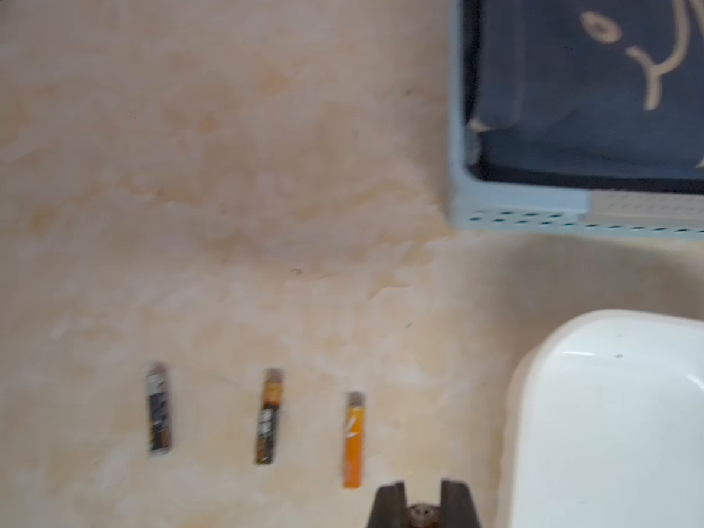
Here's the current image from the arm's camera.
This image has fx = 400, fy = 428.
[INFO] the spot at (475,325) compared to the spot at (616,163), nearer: the spot at (616,163)
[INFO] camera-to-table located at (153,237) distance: 27.7 centimetres
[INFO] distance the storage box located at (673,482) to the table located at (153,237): 35.5 centimetres
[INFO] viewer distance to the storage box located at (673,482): 21.0 centimetres
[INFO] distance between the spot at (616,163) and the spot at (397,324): 14.9 centimetres
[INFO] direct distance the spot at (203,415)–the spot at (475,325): 17.2 centimetres
